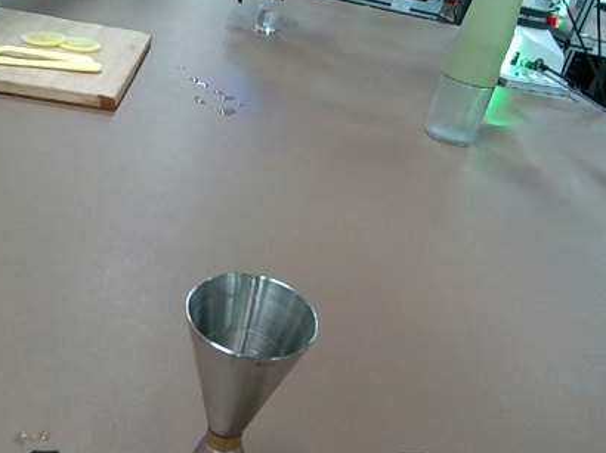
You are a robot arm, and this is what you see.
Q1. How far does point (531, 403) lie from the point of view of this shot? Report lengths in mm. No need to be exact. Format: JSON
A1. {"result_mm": 370}

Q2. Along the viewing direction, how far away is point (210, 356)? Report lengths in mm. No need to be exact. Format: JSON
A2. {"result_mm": 185}

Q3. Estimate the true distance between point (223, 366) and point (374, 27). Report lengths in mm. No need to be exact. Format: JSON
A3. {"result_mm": 1485}

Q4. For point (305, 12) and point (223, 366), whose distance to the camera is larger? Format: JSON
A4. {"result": "point (305, 12)"}

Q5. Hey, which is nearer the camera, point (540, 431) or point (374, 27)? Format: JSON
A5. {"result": "point (540, 431)"}

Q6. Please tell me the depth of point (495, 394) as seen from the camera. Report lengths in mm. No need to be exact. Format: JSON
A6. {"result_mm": 371}

